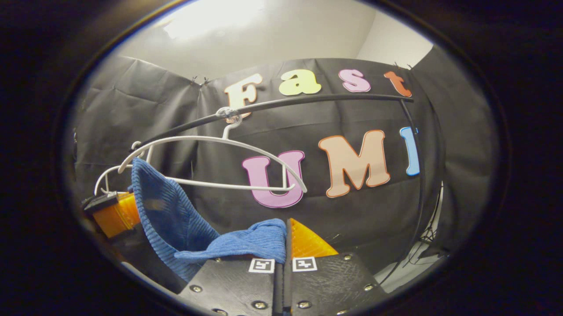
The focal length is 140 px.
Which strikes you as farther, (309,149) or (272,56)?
(272,56)

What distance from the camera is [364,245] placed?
1.652ft

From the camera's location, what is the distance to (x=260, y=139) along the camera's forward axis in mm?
674

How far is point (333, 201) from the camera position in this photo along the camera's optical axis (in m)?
0.581

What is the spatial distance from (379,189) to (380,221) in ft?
0.622

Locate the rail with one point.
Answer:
(308, 101)

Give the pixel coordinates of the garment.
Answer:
[246, 241]

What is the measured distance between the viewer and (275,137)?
661 mm

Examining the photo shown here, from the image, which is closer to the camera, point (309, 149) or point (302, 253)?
point (302, 253)

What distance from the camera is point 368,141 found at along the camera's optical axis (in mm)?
569

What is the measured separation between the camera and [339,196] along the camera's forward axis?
0.577 m

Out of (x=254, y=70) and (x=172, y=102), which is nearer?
(x=172, y=102)

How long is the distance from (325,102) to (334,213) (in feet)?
2.026

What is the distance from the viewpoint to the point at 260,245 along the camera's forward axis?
8.7 centimetres

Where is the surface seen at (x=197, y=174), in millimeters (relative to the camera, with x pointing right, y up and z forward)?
(-462, -84, 657)

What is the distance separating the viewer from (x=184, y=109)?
0.648 m

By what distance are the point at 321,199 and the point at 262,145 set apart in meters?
0.398

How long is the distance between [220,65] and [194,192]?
1.554m

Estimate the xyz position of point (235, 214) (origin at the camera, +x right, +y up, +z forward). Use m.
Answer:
(-0.245, -0.312, 0.647)
